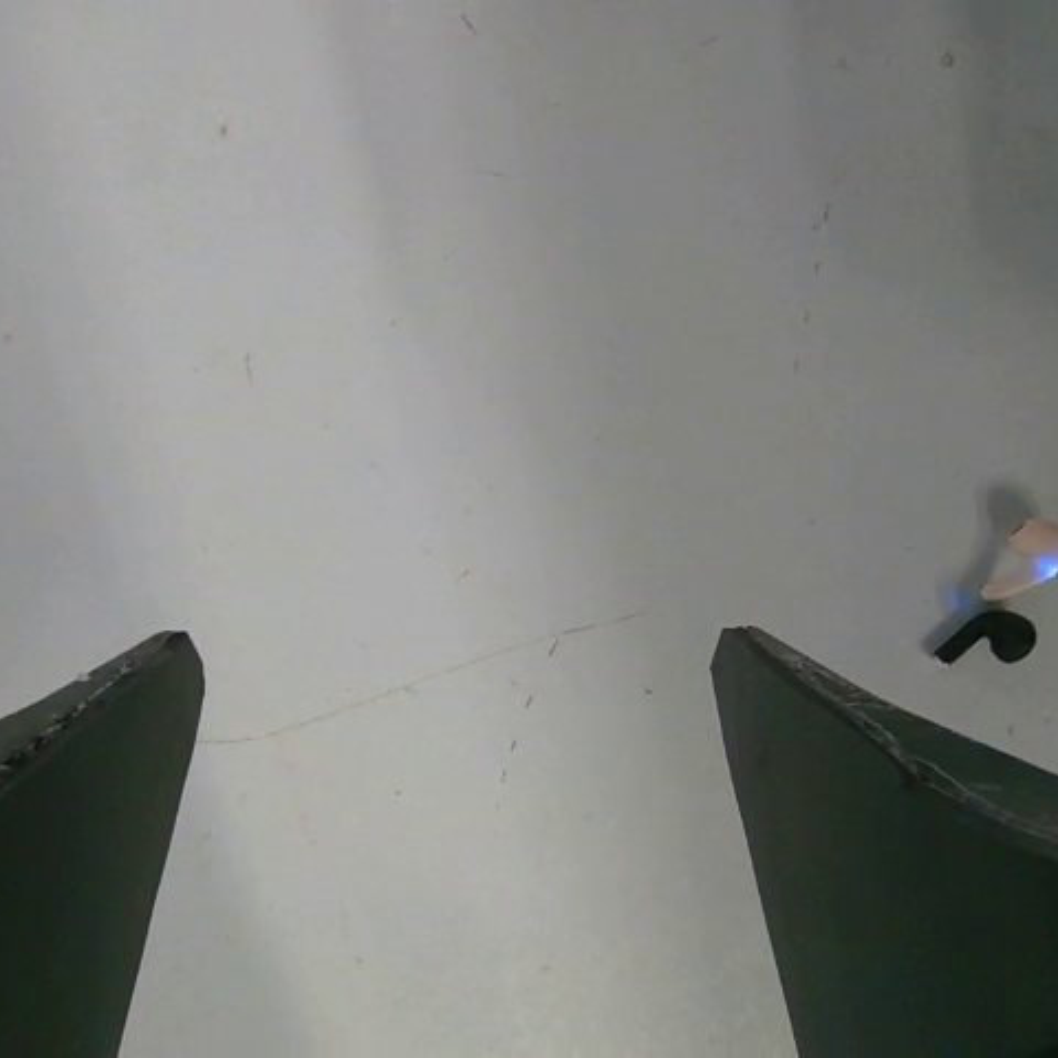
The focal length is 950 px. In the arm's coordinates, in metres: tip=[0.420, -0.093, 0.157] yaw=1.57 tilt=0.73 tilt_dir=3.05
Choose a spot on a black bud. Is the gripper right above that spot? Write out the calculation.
Black bud: pixel (1012, 633)
Spot straight below the gripper: (422, 525)
Gap right in the image ≈ 0.191 m
Gap up in the image ≈ -0.038 m
Image right, in the arm's axes = (cos(yaw), sin(yaw)) = (cos(1.57), sin(1.57)) = (0.001, 1.000)
Image up, in the arm's axes = (-sin(yaw), cos(yaw)) = (-1.000, 0.001)
Move = gap right * image right + gap up * image up = 0.191 * (0.001, 1.000) + (-0.038) * (-1.000, 0.001) = (0.038, 0.191) m
Target = tip + move = (0.420, -0.093) + (0.038, 0.191) = (0.458, 0.098) m
Distance to move = sqrt(0.038^2 + 0.191^2) = 0.195 m
Lined up (within 0.02 m)? 0.195 >= 0.02, so no
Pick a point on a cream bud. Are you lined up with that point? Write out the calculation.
Cream bud: pixel (1030, 556)
Spot straight below the gripper: (422, 525)
Gap right in the image ≈ 0.195 m
Gap up in the image ≈ -0.013 m
Image right, in the arm's axes = (cos(yaw), sin(yaw)) = (cos(1.57), sin(1.57)) = (0.001, 1.000)
Image up, in the arm's axes = (-sin(yaw), cos(yaw)) = (-1.000, 0.001)
Move = gap right * image right + gap up * image up = 0.195 * (0.001, 1.000) + (-0.013) * (-1.000, 0.001) = (0.013, 0.195) m
Target = tip + move = (0.420, -0.093) + (0.013, 0.195) = (0.433, 0.102) m
Distance to move = sqrt(0.013^2 + 0.195^2) = 0.195 m
Lined up (within 0.02 m)? 0.195 >= 0.02, so no
